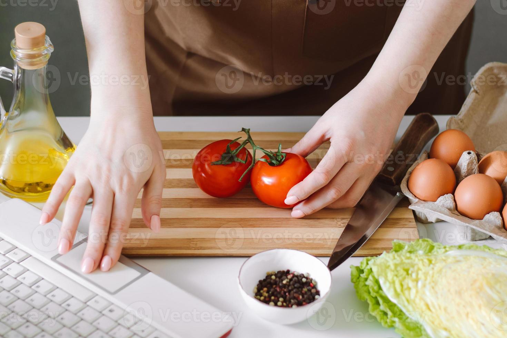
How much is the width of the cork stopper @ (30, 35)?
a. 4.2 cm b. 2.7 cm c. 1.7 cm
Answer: b. 2.7 cm
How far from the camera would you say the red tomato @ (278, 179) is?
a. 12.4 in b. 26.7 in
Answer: b. 26.7 in
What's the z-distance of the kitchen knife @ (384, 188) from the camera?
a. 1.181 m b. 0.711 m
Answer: b. 0.711 m
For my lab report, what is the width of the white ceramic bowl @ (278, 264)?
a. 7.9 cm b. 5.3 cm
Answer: a. 7.9 cm
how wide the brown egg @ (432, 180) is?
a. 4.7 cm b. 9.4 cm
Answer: a. 4.7 cm
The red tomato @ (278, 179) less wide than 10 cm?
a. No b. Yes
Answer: b. Yes
